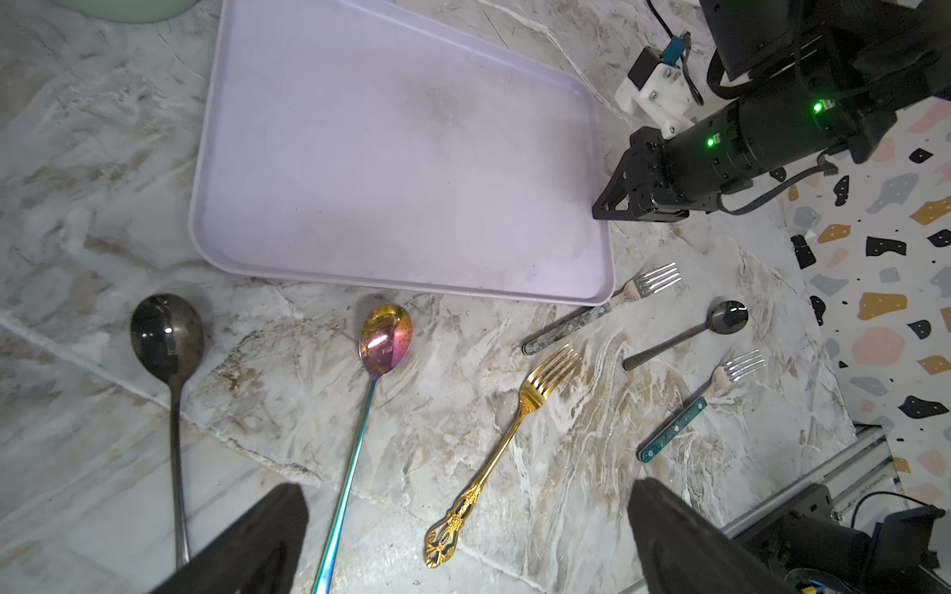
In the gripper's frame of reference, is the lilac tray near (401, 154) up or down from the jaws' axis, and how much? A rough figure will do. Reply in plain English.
In the end effector's frame, the vertical correction needed to align with the lilac tray near (401, 154) is 66 millimetres up.
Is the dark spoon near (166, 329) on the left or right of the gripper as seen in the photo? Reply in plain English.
To bring the tool in line with the dark spoon near (166, 329), nudge it left.
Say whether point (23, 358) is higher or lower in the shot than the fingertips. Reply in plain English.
Point (23, 358) is higher in the shot.
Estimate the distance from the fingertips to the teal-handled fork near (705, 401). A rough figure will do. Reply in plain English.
The Euclidean distance from the gripper fingertips to the teal-handled fork near (705, 401) is 402 millimetres.
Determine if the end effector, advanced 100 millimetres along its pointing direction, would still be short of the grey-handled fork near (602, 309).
yes
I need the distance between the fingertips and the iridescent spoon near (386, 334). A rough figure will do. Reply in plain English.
Measured at the fingertips, my distance to the iridescent spoon near (386, 334) is 170 millimetres.
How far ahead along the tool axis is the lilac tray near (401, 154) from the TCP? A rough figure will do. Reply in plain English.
Measured along the approach axis, the fingertips are short of the lilac tray near (401, 154) by 270 millimetres.
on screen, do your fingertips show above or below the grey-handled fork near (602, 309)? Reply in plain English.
The fingertips appear below the grey-handled fork near (602, 309) in the camera image.
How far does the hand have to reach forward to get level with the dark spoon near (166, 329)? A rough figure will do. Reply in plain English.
Along where the gripper points, the separation between its tips and the dark spoon near (166, 329) is 115 millimetres.
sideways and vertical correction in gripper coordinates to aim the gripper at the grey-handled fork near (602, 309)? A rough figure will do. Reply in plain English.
The sideways and vertical offset from the gripper's axis to the grey-handled fork near (602, 309) is 144 millimetres to the right and 78 millimetres down.
